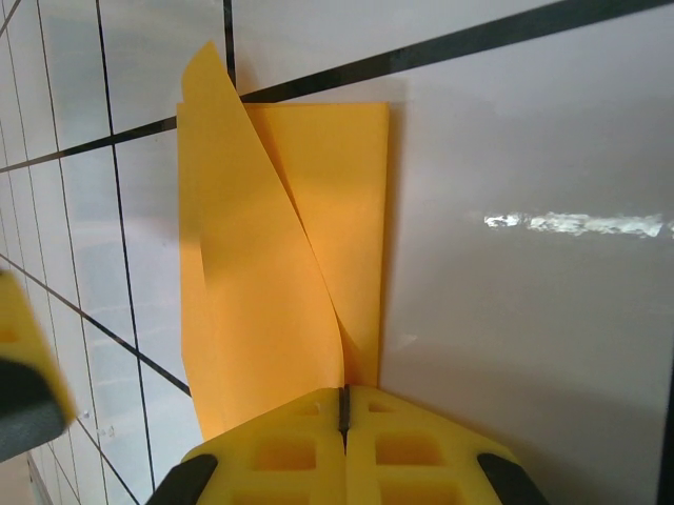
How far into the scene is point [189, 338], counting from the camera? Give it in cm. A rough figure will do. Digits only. 15
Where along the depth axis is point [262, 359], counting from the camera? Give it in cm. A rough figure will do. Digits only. 11
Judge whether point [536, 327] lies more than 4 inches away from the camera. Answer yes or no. No
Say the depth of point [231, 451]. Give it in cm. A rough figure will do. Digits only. 6
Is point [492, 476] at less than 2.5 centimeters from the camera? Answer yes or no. No
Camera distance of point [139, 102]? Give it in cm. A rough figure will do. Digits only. 16
